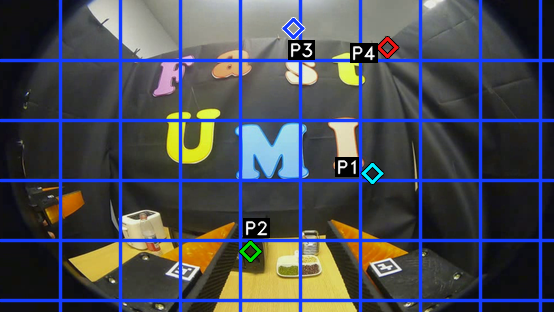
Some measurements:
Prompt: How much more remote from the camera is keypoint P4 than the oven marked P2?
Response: 391 mm

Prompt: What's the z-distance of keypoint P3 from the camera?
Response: 1857 mm

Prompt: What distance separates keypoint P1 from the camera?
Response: 829 mm

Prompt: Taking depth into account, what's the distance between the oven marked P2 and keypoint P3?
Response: 2718 mm

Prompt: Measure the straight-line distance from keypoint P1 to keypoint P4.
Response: 1041 mm

